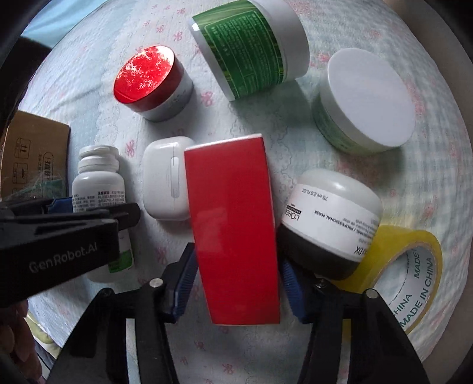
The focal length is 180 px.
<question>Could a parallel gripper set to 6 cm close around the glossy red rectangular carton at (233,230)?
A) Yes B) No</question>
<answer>A</answer>
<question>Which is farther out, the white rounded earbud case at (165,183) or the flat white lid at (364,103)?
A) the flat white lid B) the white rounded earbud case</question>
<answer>B</answer>
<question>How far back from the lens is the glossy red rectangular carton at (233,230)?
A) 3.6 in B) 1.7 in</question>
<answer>A</answer>
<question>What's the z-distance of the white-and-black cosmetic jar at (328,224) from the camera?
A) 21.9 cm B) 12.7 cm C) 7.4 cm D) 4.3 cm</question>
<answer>C</answer>
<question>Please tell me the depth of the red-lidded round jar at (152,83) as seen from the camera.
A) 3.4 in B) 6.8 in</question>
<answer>A</answer>
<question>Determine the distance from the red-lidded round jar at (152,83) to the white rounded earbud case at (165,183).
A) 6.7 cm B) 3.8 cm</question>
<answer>A</answer>
